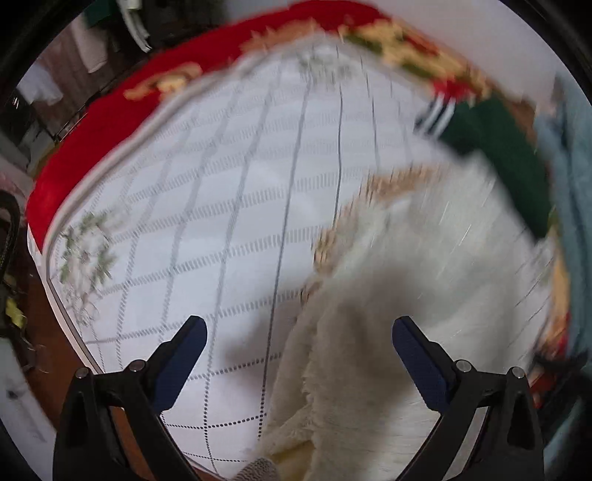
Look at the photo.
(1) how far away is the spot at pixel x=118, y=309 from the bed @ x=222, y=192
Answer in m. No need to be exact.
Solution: They're about 0.19 m apart.
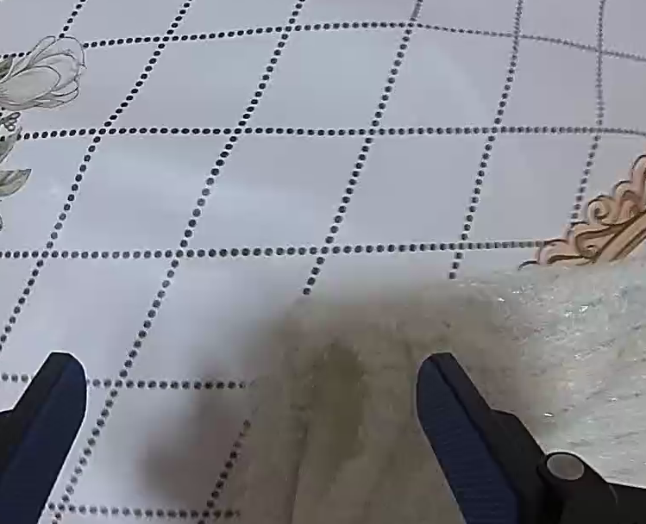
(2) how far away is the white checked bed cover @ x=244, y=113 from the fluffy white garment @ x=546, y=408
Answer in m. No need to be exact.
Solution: They're about 0.19 m apart.
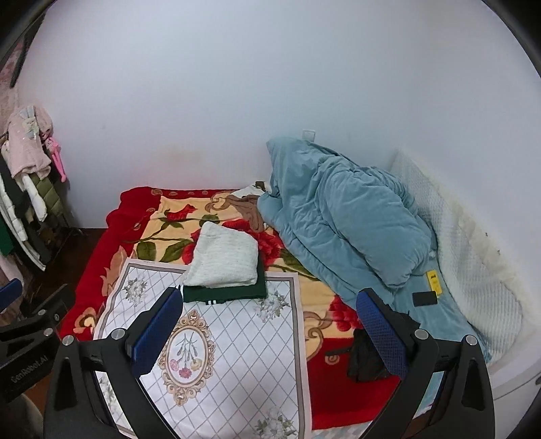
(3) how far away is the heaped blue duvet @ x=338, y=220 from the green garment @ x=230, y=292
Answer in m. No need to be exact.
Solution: They're about 0.54 m apart.
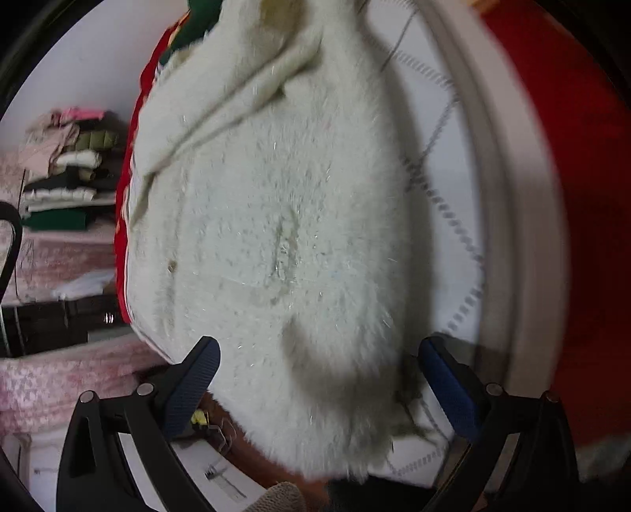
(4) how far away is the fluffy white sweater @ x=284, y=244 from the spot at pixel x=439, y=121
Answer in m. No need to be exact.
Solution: They're about 0.12 m apart.
